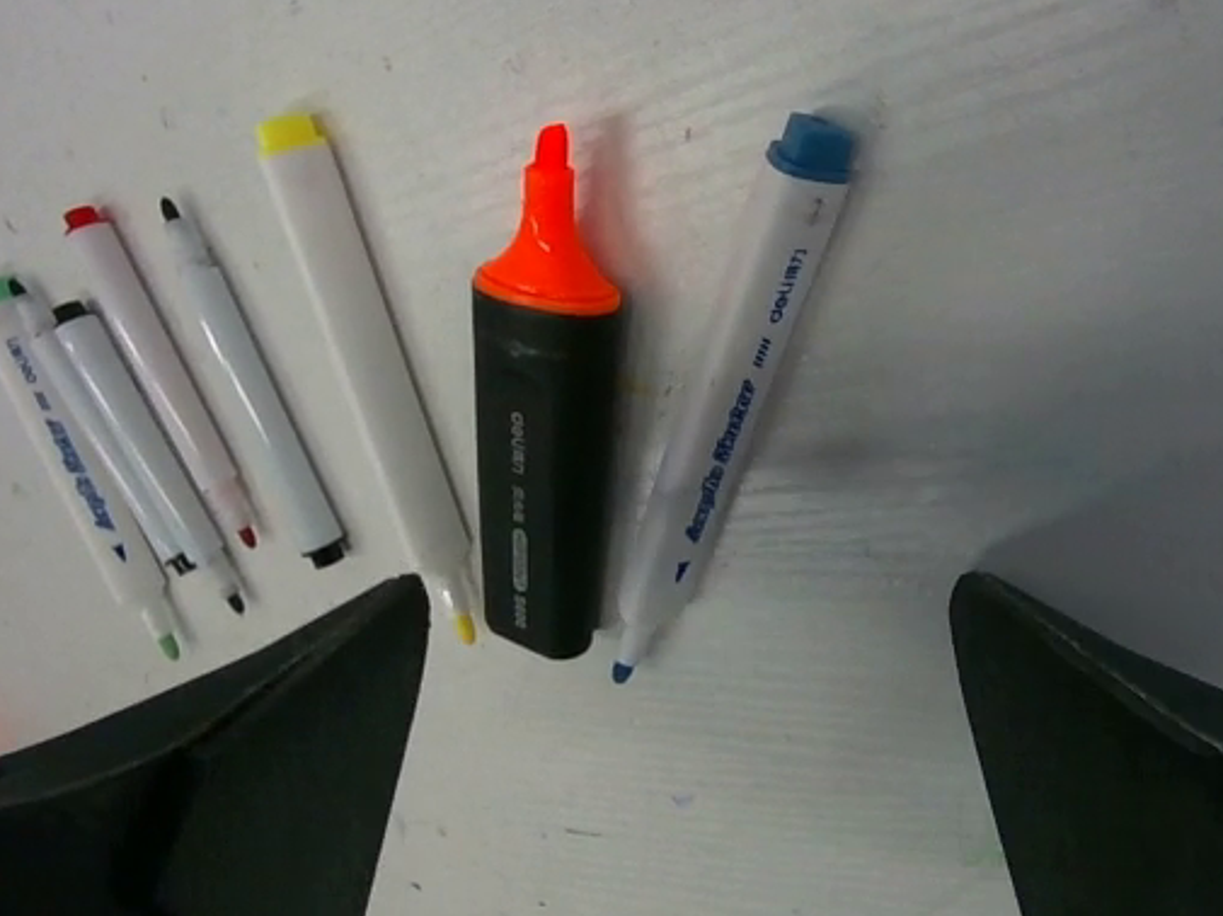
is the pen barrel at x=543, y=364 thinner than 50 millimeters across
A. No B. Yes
B
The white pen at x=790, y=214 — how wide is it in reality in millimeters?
13 millimeters.
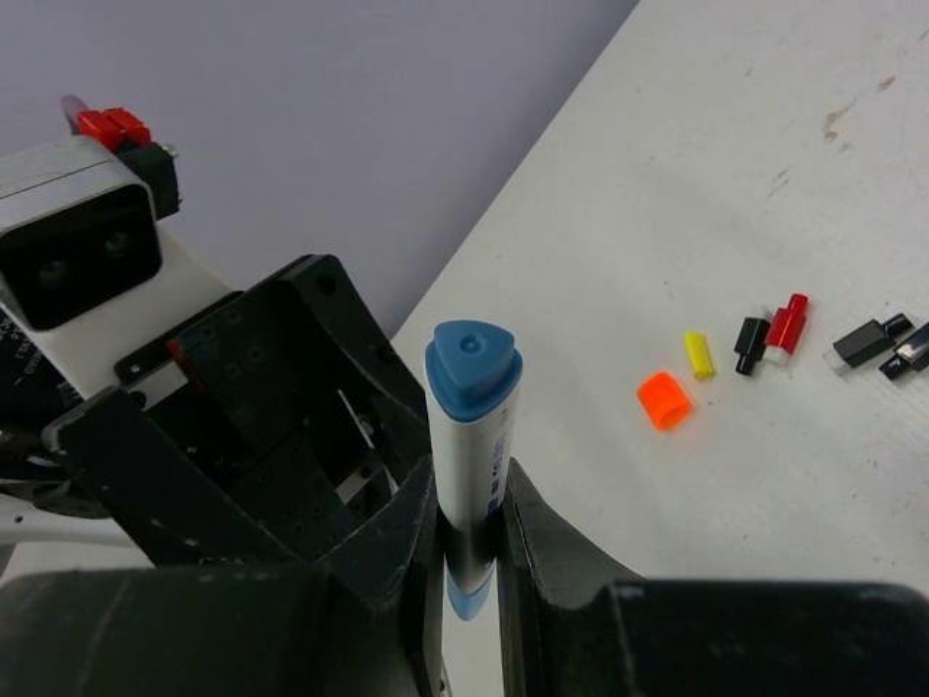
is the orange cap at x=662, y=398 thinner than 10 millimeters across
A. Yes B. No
B
